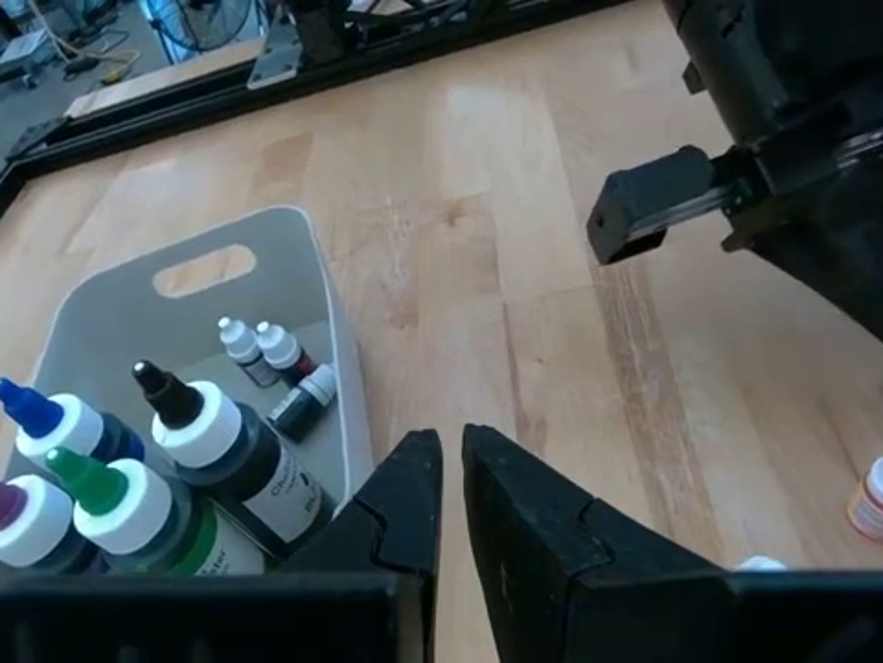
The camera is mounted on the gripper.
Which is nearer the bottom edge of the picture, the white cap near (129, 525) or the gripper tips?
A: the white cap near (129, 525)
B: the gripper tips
A
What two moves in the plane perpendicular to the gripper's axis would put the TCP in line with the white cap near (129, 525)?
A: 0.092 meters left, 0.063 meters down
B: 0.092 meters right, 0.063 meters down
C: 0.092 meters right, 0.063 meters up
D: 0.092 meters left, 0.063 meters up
A
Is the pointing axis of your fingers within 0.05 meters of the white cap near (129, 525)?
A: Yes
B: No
B
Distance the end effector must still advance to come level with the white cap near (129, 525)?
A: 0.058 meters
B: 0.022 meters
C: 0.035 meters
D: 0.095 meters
A
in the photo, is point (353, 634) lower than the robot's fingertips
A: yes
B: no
A
